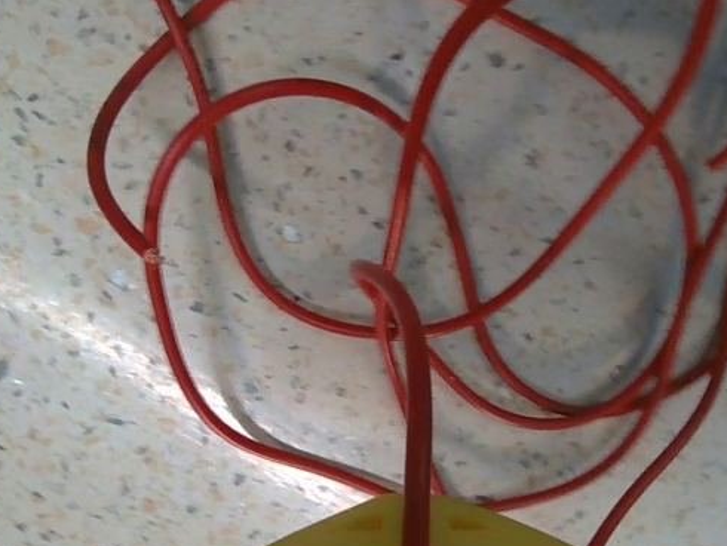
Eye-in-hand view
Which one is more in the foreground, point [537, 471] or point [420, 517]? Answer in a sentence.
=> Comparing how far point [537, 471] and point [420, 517] are from the camera, the nearer is point [420, 517].
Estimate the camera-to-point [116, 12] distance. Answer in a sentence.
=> The estimated depth of point [116, 12] from the camera is 0.13m.
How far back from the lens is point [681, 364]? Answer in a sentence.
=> Point [681, 364] lies at roughly 0.15m from the camera.
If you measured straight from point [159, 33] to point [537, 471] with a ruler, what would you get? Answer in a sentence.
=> As the crow flies, point [159, 33] to point [537, 471] is 0.14m.
